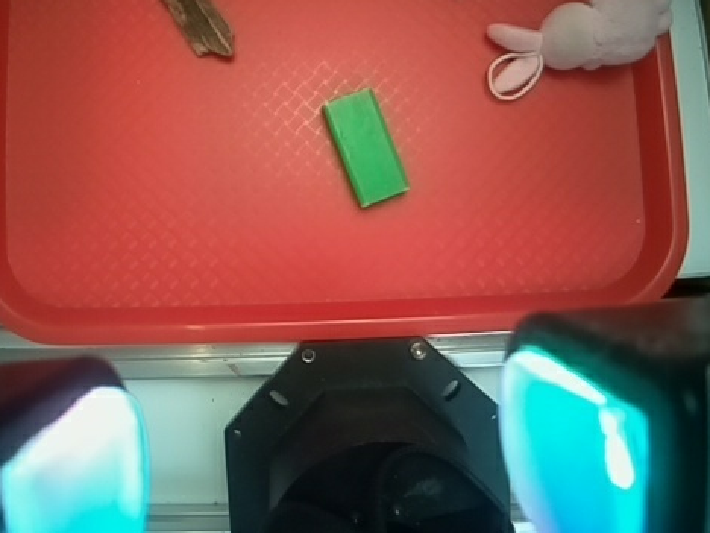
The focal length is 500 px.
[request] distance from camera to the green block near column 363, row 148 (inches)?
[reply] 10.5 in
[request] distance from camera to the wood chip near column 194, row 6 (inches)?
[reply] 10.8 in
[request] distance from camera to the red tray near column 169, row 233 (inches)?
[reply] 10.7 in
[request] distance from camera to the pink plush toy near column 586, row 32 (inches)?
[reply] 10.2 in
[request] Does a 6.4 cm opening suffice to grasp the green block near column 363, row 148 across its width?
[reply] Yep
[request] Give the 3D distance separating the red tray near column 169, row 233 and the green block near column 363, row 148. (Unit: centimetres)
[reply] 11.5 cm
